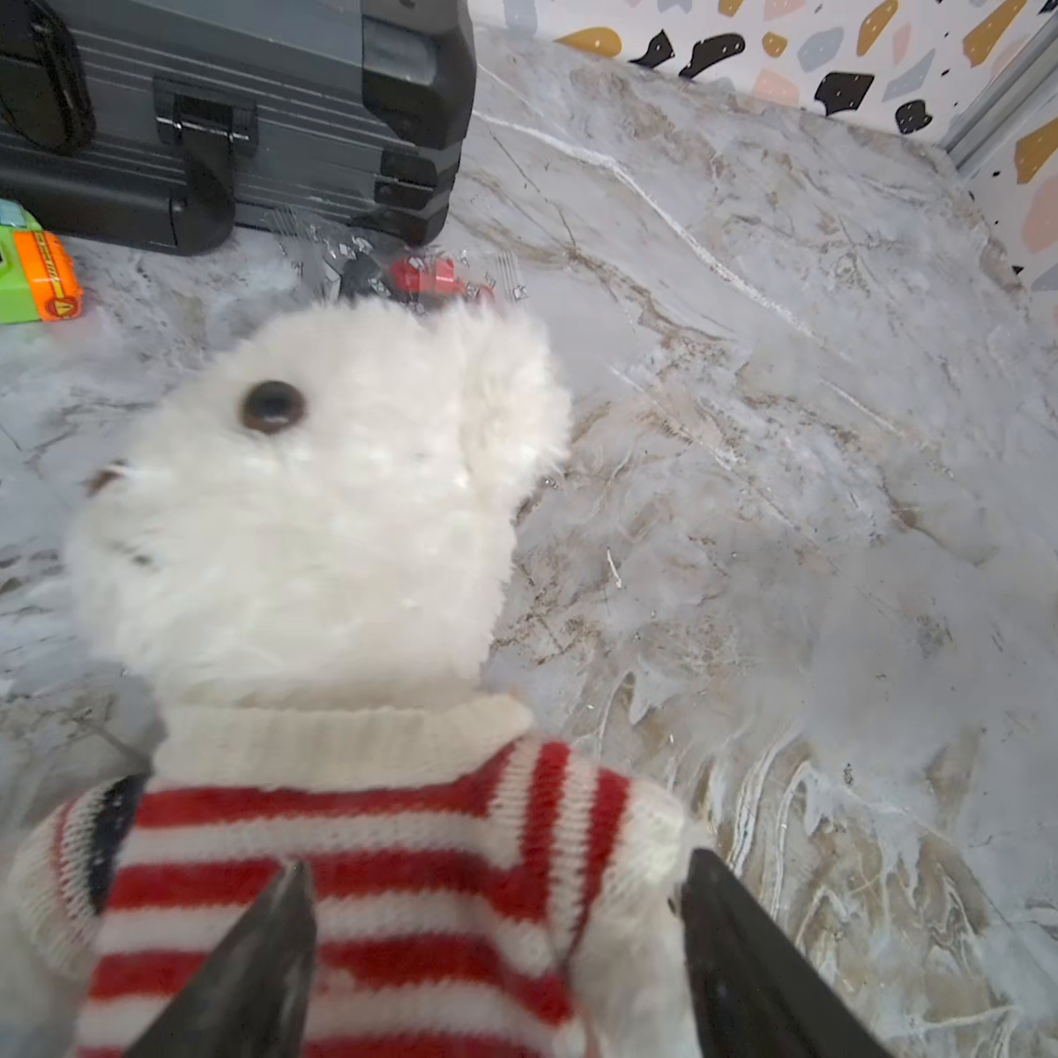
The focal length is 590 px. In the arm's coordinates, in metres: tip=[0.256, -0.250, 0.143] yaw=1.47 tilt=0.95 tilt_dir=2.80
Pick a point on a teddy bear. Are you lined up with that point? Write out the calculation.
Teddy bear: at (303, 513)
Where the gripper would land if lowered straight down: (441, 892)
Gap right in the picture ≈ -0.037 m
Gap up in the picture ≈ 0.075 m
Picture right, in the arm's axes = (cos(yaw), sin(yaw)) = (cos(1.47), sin(1.47)) = (0.101, 0.995)
Picture up, in the arm's axes = (-sin(yaw), cos(yaw)) = (-0.995, 0.101)
Move = gap right · picture right + gap up · picture up = -0.037 · (0.101, 0.995) + 0.075 · (-0.995, 0.101) = (-0.078, -0.029) m
Goal = tip + move = (0.256, -0.250) + (-0.078, -0.029) = (0.178, -0.279) m
Length of the move = √((-0.078)² + (-0.029)²) = 0.083 m
Lined up (within 0.02 m)? 0.083 ≥ 0.02, so no
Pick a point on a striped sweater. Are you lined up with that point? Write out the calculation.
Striped sweater: at (347, 817)
Where the gripper would land if lowered straight down: (441, 892)
Gap right in the picture ≈ -0.020 m
Gap up in the picture ≈ 0.014 m
Picture right, in the arm's axes = (cos(yaw), sin(yaw)) = (cos(1.47), sin(1.47)) = (0.101, 0.995)
Picture up, in the arm's axes = (-sin(yaw), cos(yaw)) = (-0.995, 0.101)
Move = gap right · picture right + gap up · picture up = -0.020 · (0.101, 0.995) + 0.014 · (-0.995, 0.101) = (-0.016, -0.018) m
Goal = tip + move = (0.256, -0.250) + (-0.016, -0.018) = (0.240, -0.268) m
Length of the move = √((-0.016)² + (-0.018)²) = 0.024 m
Lined up (within 0.02 m)? 0.024 ≥ 0.02, so no
